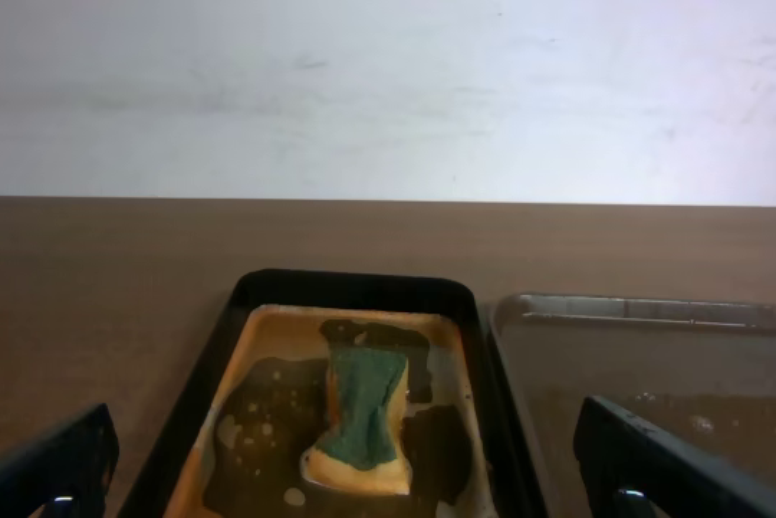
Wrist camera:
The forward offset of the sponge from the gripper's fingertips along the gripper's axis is 113 mm.
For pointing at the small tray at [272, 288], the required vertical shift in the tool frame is down.
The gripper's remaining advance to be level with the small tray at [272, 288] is 279 mm.
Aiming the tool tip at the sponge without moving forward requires 5 mm to the right and 143 mm down.
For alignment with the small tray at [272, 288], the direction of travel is left.
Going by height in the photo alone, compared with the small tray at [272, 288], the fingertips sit lower.
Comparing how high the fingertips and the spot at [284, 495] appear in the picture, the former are higher.
